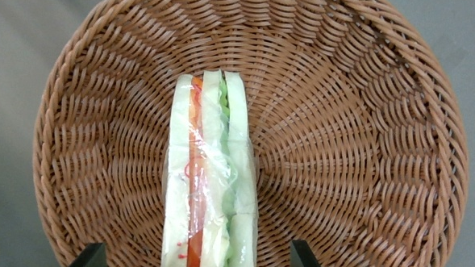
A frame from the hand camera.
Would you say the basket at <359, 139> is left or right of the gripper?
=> right
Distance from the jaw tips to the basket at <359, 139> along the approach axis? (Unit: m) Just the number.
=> 0.082
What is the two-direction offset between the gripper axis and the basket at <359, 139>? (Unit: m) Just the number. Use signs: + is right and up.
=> 0.120, 0.033
